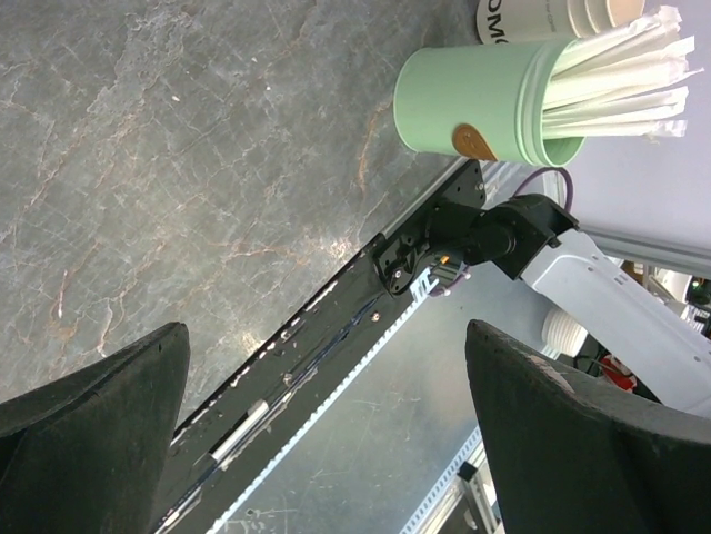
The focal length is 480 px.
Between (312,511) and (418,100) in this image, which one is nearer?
(418,100)

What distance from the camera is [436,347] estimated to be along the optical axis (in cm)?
66.5

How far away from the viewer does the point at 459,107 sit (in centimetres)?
43.7

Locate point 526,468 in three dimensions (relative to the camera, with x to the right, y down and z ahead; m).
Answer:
(0.036, 0.043, 0.104)

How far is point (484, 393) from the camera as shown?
0.130 m

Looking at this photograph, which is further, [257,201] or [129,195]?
[257,201]

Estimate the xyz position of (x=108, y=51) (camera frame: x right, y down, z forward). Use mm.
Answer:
(-157, -137, 295)

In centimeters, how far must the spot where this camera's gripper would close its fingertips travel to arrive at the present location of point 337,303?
35.8

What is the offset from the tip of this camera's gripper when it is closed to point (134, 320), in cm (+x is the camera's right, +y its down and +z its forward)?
(-15.8, 2.2, 20.6)

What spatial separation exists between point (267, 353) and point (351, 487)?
0.267m

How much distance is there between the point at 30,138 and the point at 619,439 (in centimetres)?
32.9

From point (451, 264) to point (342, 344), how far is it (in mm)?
199

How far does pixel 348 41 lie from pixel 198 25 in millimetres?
145

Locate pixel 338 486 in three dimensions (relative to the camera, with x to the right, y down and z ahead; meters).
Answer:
(-0.022, 0.273, 0.595)

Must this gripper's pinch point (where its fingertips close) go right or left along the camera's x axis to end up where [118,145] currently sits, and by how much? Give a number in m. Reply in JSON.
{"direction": "left", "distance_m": 0.150}

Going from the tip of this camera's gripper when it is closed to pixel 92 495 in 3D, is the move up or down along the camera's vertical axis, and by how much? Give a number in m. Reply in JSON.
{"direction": "down", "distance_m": 0.023}

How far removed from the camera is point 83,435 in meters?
0.082

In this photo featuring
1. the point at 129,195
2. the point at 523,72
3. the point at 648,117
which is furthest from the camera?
the point at 648,117

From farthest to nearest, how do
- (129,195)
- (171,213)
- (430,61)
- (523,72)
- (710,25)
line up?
(710,25) → (430,61) → (523,72) → (171,213) → (129,195)

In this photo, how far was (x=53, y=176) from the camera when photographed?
0.957ft

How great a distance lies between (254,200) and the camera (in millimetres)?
402

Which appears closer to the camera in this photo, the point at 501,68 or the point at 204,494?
the point at 501,68

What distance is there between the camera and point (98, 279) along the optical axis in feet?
1.077

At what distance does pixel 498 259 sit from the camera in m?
0.499

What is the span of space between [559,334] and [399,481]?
404 mm

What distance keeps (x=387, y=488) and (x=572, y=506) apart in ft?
2.141

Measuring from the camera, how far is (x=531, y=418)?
0.100 meters
